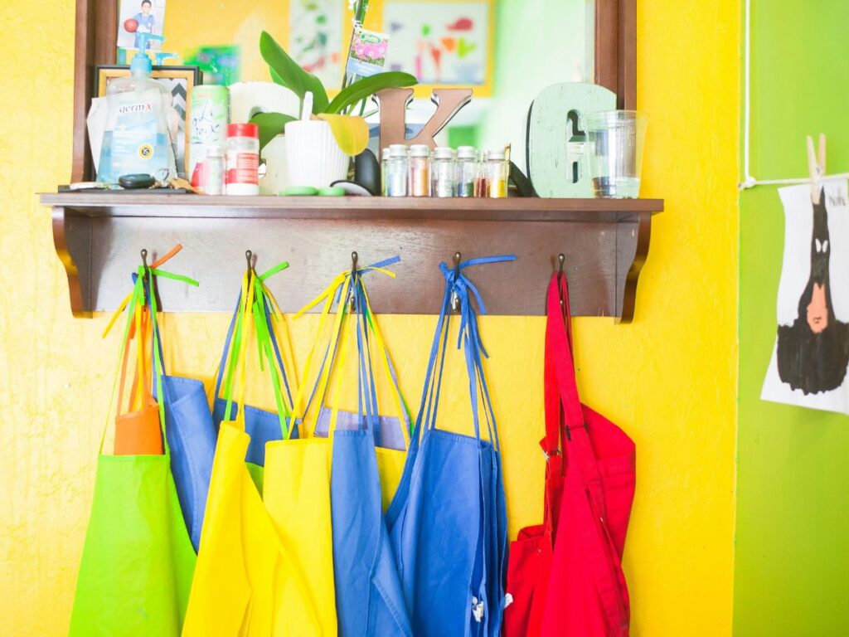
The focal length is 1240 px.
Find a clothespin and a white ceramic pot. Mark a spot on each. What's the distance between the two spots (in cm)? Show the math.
Clothespin: at (816, 167), depth ≈ 145.9 cm
White ceramic pot: at (313, 154), depth ≈ 157.0 cm
Difference in the image plane ≈ 60.1 cm
Depth difference = 157.0 - 145.9 = 11.1 cm
Distance = √(difference in the image plane² + depth difference²) = √(60.1² + 11.1²) = 61.1 cm
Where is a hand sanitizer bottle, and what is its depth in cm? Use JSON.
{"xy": [135, 123], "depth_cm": 157.2}
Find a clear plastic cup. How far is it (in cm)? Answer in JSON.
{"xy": [615, 152], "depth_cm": 155.0}
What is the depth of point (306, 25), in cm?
166.7
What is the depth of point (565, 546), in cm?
159.5
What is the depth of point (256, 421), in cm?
165.0
